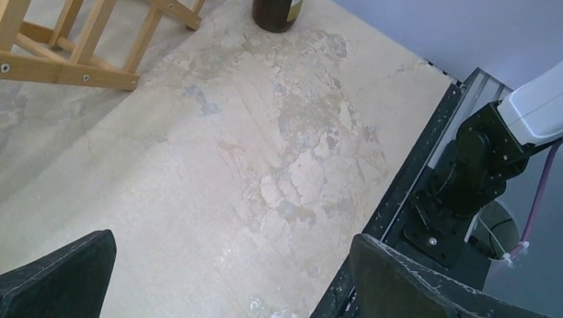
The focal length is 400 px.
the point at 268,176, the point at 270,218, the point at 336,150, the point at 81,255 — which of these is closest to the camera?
the point at 81,255

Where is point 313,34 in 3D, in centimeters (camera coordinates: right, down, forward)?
(5.0, -20.3, 65.9)

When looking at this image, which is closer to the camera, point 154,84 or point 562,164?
point 154,84

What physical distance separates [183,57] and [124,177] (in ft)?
0.68

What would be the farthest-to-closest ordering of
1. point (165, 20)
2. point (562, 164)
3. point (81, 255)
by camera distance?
point (562, 164), point (165, 20), point (81, 255)

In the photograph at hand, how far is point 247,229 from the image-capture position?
441 millimetres

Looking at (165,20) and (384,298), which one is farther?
(165,20)

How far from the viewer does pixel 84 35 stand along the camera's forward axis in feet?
1.22

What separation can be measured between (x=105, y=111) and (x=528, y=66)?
65.6 centimetres

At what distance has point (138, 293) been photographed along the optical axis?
37.1 cm

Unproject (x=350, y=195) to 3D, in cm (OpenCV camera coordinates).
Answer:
(8.6, 4.6, 50.7)

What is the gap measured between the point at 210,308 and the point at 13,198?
0.758ft

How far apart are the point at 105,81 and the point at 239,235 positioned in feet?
0.74

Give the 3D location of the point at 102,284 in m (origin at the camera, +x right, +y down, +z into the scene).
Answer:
(-0.061, 0.043, 0.129)

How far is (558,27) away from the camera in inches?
24.41

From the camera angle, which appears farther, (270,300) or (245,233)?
(245,233)

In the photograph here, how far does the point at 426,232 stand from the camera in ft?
1.62

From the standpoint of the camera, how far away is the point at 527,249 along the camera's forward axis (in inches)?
20.98

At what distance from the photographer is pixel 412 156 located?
0.57 metres

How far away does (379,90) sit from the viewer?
63.1 cm

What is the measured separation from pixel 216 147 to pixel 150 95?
0.369 feet

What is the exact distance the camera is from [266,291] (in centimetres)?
40.9

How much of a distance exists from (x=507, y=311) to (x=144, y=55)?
540 mm
